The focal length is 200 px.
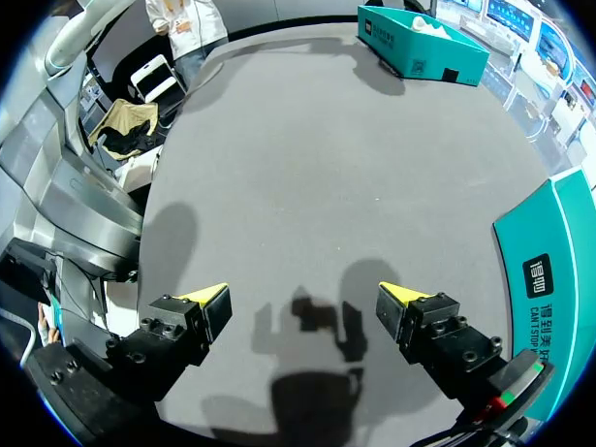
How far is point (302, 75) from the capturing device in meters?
0.41

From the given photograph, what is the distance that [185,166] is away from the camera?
356mm

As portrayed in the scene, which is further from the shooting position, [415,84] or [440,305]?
[415,84]

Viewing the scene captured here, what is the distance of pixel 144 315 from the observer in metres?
0.25

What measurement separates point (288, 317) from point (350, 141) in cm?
28.0

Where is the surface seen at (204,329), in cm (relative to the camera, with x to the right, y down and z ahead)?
(-4.3, 4.9, 7.9)

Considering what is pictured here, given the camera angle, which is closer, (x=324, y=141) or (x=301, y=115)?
(x=324, y=141)

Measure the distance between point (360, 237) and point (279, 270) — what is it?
0.11 metres

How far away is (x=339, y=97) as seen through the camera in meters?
0.36

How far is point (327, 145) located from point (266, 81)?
0.28 meters

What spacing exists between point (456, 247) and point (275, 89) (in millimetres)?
477

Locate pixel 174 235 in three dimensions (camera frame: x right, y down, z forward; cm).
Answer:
(-20.6, 2.2, 30.1)

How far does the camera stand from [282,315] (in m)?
0.23

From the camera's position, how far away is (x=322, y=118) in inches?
13.41

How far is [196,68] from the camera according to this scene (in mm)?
884

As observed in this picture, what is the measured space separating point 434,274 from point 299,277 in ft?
0.58

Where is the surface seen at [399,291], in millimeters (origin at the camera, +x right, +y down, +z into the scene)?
(51, 35, 91)

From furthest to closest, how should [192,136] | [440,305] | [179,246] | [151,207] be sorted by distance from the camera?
[192,136]
[151,207]
[179,246]
[440,305]

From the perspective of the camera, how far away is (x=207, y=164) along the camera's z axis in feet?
1.13

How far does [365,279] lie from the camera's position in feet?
0.77

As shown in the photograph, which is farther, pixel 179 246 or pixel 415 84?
pixel 415 84

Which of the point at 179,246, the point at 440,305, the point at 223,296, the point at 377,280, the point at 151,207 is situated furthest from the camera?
the point at 151,207

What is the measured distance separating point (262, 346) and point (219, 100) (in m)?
0.53
